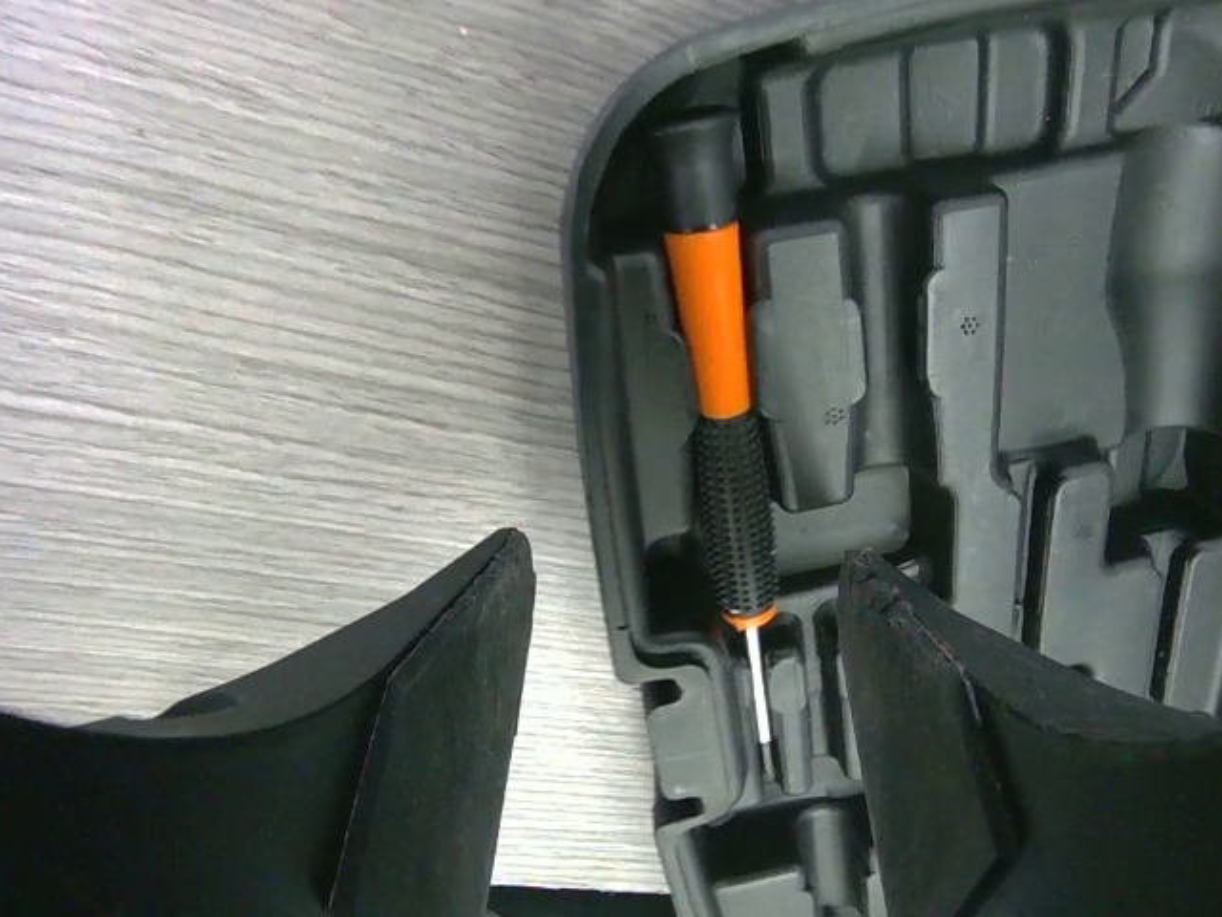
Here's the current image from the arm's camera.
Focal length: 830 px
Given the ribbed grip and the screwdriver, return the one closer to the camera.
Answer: screwdriver
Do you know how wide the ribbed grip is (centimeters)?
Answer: 1.3
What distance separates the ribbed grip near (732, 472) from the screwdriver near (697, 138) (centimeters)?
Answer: 5.5
